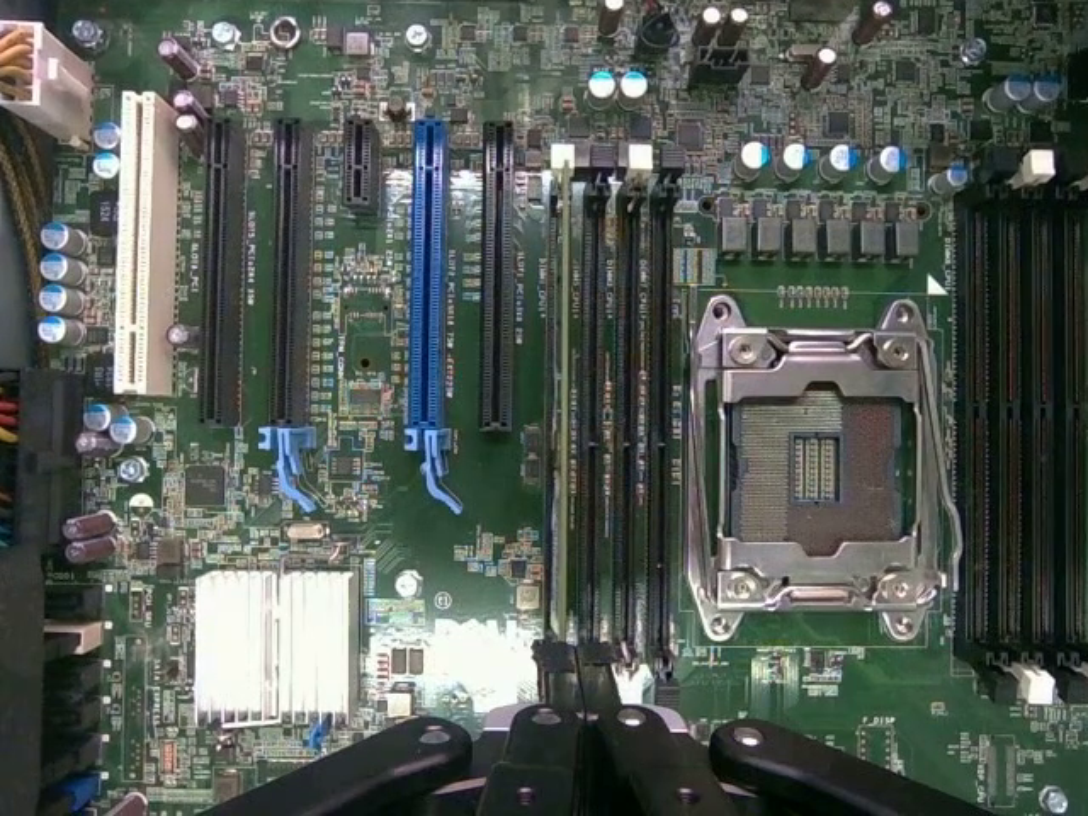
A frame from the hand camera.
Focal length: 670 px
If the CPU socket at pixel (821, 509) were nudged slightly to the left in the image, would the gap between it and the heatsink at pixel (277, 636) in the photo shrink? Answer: Yes.
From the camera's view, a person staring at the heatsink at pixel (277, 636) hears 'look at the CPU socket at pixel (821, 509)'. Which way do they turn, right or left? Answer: Right.
